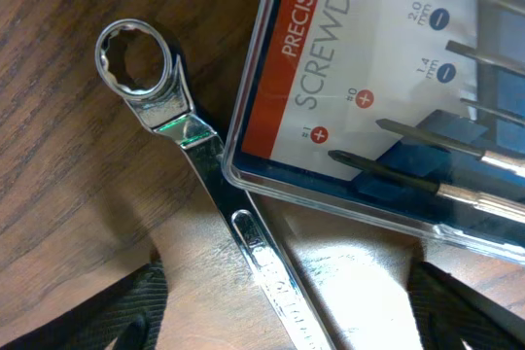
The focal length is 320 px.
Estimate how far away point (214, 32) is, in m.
0.071
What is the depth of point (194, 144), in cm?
7.8
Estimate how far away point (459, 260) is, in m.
0.095
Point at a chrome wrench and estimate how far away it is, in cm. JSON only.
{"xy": [162, 106], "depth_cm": 7.3}
